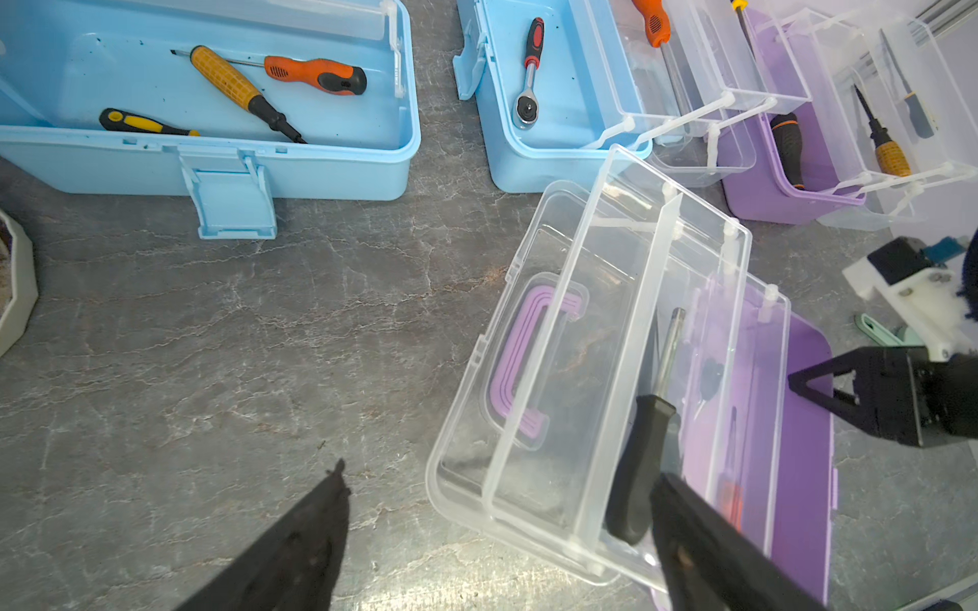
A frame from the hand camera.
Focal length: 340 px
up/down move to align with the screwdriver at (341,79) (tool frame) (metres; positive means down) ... -0.117
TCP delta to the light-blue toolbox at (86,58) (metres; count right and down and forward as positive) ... [-0.329, -0.128, 0.270]
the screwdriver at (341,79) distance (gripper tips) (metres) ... 0.357
